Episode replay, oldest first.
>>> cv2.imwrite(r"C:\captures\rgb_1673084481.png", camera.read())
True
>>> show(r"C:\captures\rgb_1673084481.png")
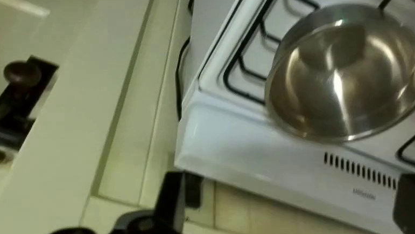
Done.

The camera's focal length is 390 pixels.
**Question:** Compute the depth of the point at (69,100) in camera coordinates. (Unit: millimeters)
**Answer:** 655 millimeters

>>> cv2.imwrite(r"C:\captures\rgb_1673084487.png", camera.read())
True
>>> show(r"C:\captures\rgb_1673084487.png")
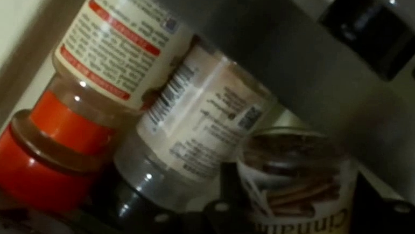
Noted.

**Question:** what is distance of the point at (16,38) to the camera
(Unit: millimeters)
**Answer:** 173 millimeters

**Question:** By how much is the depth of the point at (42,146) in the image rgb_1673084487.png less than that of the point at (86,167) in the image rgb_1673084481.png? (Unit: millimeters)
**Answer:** 412 millimeters

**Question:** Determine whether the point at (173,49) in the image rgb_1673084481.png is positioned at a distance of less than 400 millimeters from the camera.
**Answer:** No

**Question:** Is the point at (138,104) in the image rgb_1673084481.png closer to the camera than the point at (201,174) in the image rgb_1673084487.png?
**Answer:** No

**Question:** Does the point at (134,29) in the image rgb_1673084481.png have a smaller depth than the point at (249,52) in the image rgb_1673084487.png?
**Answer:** No

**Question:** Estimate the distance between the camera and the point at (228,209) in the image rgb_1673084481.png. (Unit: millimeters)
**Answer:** 634 millimeters

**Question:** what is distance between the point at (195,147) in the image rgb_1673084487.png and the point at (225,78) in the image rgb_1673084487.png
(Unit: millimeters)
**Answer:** 30 millimeters

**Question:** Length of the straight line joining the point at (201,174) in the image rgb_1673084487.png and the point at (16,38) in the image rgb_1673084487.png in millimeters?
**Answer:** 97 millimeters

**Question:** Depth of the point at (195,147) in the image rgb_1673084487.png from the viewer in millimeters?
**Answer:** 160 millimeters

